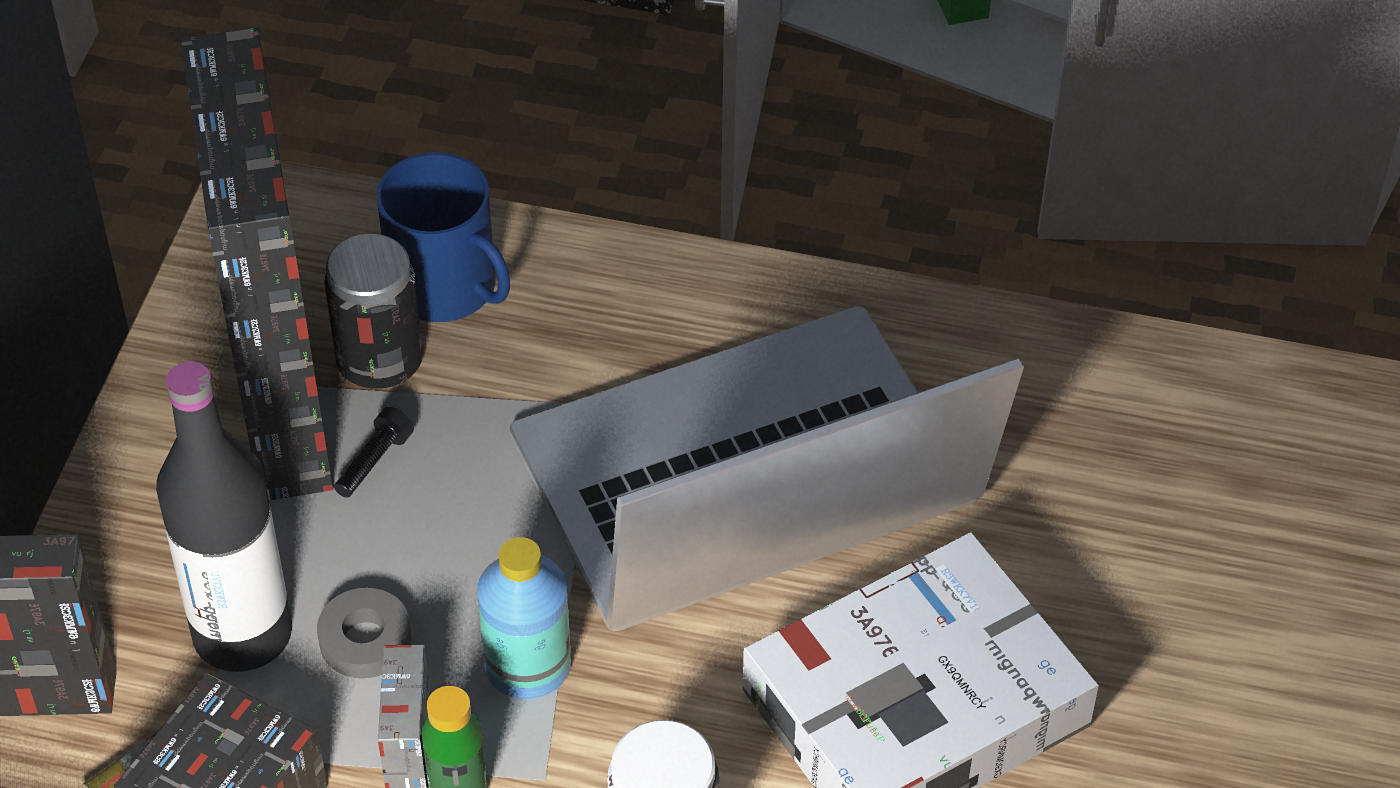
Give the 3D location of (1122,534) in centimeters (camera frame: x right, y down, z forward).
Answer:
(33.0, 11.0, 219.6)

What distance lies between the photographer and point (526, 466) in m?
2.228

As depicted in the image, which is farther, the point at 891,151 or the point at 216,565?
the point at 891,151

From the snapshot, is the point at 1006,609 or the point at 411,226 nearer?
the point at 1006,609

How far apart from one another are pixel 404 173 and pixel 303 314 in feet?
0.937

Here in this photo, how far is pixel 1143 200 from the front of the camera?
3188 millimetres

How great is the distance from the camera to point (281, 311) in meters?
2.043

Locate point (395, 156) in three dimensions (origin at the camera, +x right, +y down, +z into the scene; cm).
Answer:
(-36.0, -28.1, 332.4)

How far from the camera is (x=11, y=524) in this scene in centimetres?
250.5

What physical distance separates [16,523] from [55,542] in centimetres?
57.0

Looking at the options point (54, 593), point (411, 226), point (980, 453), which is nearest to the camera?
point (54, 593)

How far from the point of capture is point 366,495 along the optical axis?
2.215 m

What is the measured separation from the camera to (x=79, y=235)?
253.7cm

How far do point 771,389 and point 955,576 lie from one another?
25.7 cm

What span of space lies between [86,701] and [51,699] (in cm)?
2.5

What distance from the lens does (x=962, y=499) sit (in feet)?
7.203

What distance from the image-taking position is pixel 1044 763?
206.4 cm
